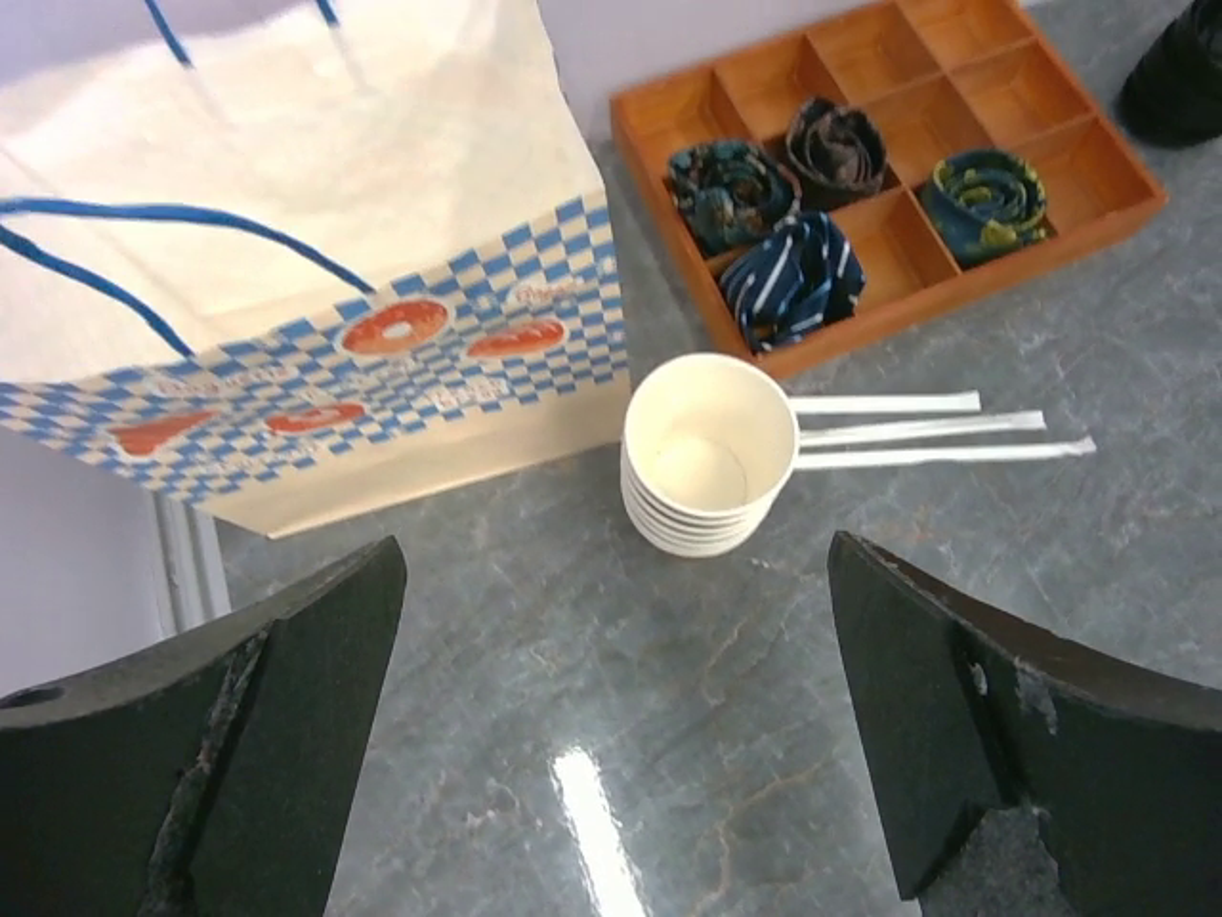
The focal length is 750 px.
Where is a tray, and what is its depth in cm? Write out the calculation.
Position in the image: (951, 75)
Edges: (669, 248), (1079, 84)
Size in pixels = √((1079 - 669)² + (248 - 84)²) = 442 px
True size ≈ 35.4 cm
Depth = focal length · true size / size in pixels = 750 · 35.4 / 442 = 60.1 cm
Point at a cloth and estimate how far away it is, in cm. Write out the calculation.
Position in the image: (799, 281)
Edges: (731, 310), (851, 251)
Size in pixels = √((851 - 731)² + (310 - 251)²) = 134 px
True size ≈ 9.4 cm
Depth = focal length · true size / size in pixels = 750 · 9.4 / 134 = 52.6 cm
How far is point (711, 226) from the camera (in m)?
0.544
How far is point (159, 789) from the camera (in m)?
0.072
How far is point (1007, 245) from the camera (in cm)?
54.0
